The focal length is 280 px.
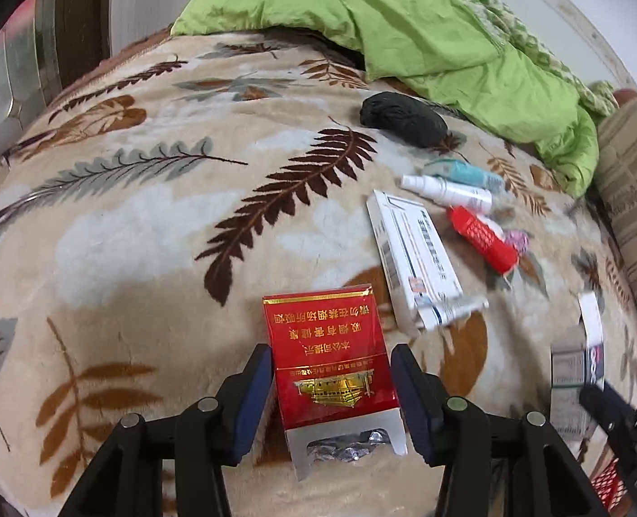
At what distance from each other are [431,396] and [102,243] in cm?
20.1

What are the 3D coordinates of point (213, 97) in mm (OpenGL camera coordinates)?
(-124, 190, -268)

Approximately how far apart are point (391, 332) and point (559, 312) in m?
0.23

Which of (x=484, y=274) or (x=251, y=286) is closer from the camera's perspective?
(x=251, y=286)

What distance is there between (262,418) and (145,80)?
43.8 cm

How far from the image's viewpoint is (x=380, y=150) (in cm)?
27.7

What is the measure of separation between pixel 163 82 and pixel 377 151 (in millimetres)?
306

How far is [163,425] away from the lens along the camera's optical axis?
6.4 centimetres

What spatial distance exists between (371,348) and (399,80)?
52.0 centimetres

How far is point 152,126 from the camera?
0.22m

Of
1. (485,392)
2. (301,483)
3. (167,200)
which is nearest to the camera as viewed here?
(301,483)

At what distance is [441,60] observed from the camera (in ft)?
1.25

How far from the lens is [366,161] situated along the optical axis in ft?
0.85

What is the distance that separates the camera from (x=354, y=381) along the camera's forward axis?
0.11 meters

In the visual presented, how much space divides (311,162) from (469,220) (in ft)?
0.47

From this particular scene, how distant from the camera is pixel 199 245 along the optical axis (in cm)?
16.1

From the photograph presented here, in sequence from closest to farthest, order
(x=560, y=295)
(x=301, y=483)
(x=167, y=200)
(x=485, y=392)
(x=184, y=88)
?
(x=301, y=483) → (x=485, y=392) → (x=167, y=200) → (x=560, y=295) → (x=184, y=88)

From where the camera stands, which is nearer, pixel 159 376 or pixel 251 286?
pixel 159 376

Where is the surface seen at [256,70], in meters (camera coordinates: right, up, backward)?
(-0.094, 0.282, -0.336)

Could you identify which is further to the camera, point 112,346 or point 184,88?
point 184,88

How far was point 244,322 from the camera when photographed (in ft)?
0.46

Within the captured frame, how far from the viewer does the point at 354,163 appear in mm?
251

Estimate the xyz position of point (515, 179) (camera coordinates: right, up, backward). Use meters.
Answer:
(0.330, 0.141, -0.368)
